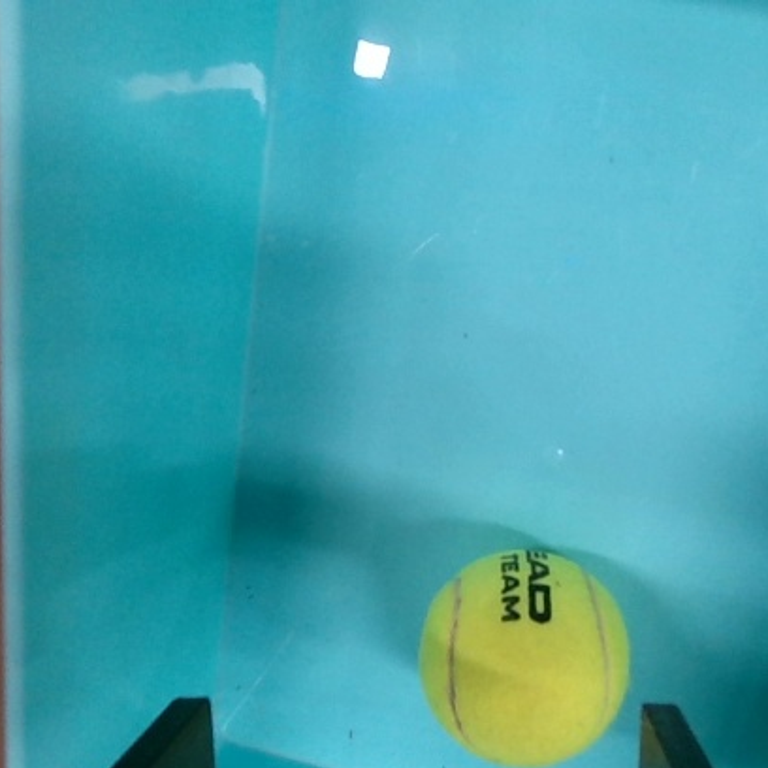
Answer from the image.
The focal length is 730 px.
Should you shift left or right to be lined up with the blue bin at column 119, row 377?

left

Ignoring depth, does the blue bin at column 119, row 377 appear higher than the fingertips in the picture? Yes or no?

Yes

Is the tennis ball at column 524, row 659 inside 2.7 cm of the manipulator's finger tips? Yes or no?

No

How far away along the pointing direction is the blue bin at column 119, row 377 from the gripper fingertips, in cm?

2.7

